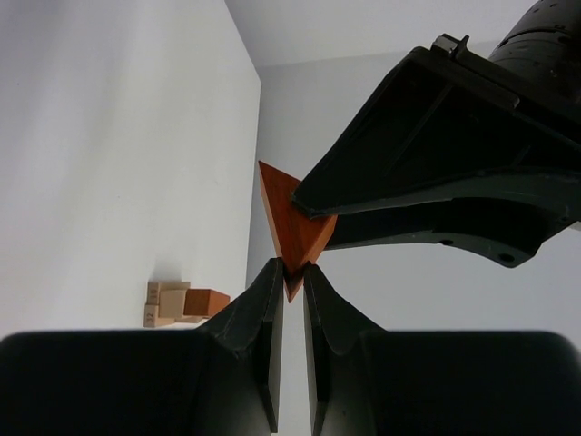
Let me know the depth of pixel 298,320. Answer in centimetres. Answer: 75 cm.
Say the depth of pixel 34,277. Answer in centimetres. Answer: 26 cm.
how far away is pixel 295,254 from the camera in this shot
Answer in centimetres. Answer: 14 cm.
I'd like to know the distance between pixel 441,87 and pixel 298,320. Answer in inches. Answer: 26 in.
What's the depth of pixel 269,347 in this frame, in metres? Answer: 0.08 m.
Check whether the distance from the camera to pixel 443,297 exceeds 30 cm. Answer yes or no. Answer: Yes.
